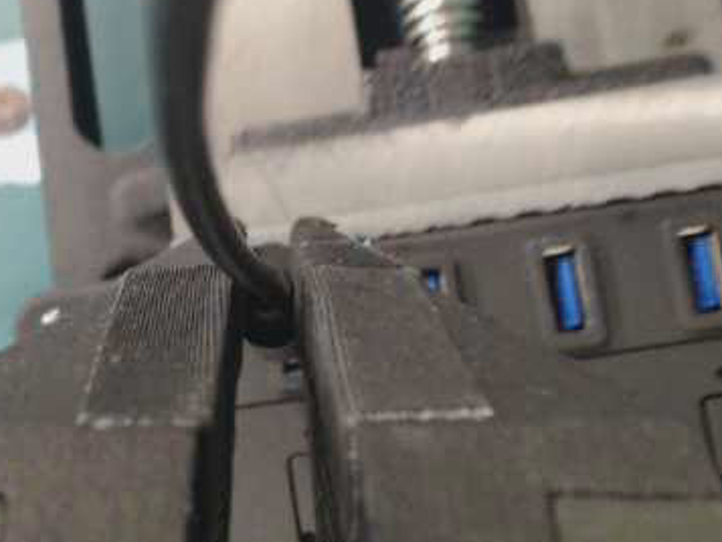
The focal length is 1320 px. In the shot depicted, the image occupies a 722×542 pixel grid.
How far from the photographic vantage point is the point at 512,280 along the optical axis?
0.204 m

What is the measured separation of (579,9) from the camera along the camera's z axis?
0.237 metres

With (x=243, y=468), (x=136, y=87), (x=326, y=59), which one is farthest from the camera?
(x=136, y=87)

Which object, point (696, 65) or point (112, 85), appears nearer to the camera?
point (696, 65)

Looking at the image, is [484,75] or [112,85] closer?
[484,75]

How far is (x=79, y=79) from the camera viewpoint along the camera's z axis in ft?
0.865

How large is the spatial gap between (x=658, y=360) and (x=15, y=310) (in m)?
0.128

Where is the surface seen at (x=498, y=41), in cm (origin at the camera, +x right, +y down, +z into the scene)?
(2.5, -4.1, 23.8)

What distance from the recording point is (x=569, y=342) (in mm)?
201

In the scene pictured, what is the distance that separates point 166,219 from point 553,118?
3.17 inches

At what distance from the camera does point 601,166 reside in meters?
0.208

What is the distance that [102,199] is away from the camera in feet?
0.833

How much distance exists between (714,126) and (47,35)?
0.430ft

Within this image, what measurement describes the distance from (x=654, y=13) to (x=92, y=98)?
0.112 m

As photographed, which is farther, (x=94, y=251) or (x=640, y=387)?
(x=94, y=251)

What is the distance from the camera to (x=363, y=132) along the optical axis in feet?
0.689

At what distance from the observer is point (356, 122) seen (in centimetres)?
21.2

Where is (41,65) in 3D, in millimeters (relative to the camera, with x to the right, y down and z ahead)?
(-64, -41, 259)

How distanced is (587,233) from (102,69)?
115 mm

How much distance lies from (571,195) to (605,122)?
0.042ft

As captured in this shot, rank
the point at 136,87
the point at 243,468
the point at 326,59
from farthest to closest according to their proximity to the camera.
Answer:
the point at 136,87 → the point at 326,59 → the point at 243,468

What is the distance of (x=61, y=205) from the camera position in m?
0.254

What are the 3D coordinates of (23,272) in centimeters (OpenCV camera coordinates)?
(-6.8, 0.0, 26.2)
